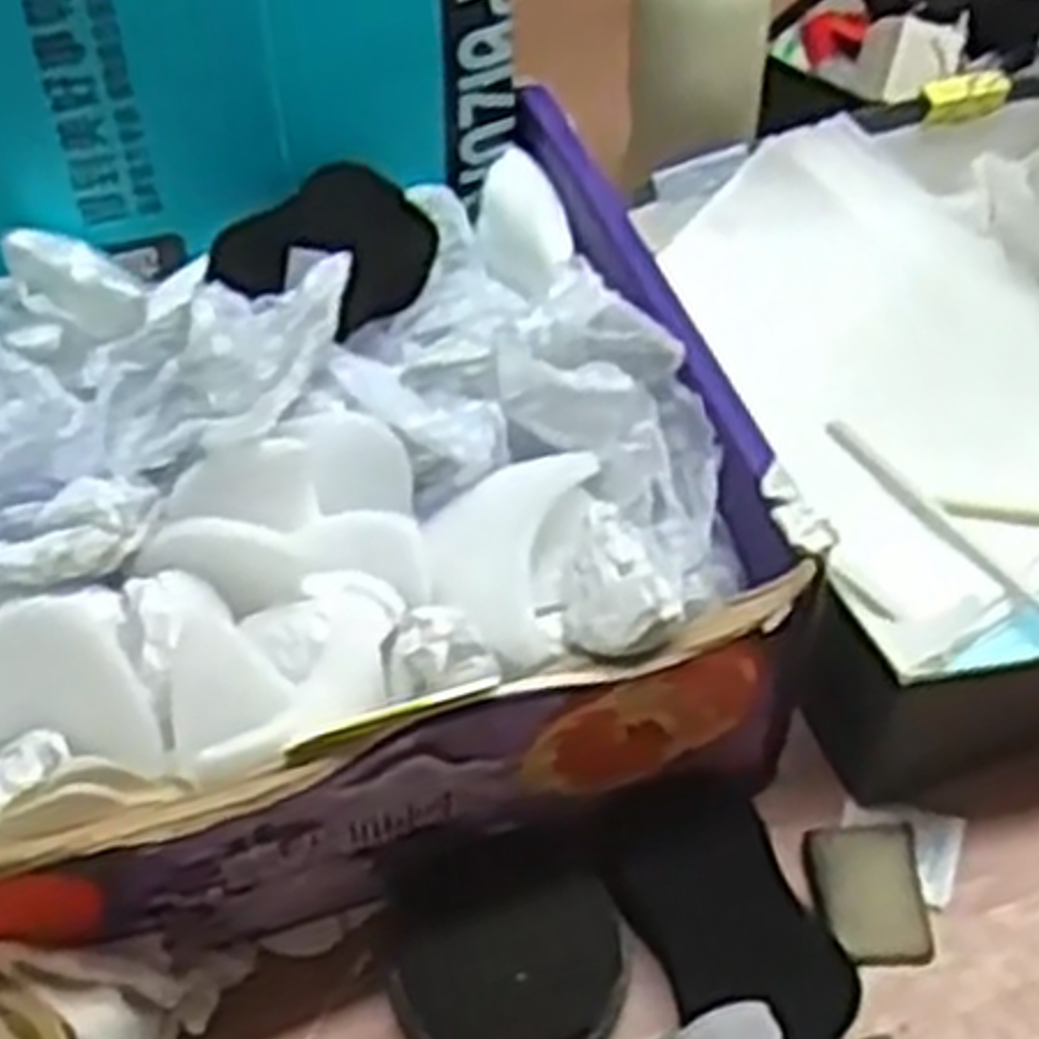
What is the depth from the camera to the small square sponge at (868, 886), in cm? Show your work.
Opposite edges: (868, 823), (868, 966)
Real size across the line of sight: about 5.9 cm
Apparent size = 966 - 823 = 143 px
Focal length: about 1770 px
Depth = focal length * real size / apparent size = 1770 * 5.9 / 143 = 73.0 cm
